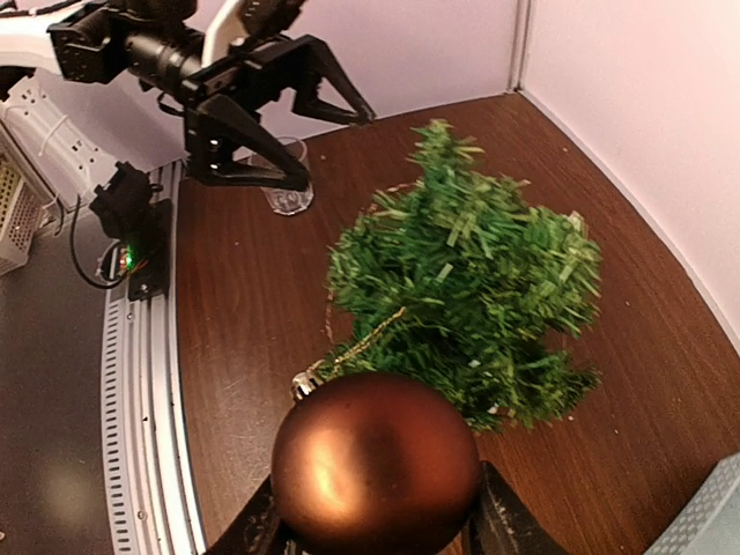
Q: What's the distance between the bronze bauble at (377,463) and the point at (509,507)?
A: 3cm.
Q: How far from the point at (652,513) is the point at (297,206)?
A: 61cm.
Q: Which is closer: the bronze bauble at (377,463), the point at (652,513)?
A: The bronze bauble at (377,463).
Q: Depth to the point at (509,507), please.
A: 7cm.
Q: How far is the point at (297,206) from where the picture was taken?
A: 56cm.
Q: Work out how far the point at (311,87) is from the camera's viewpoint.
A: 28cm.
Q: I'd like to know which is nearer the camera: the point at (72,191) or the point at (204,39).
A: The point at (204,39).
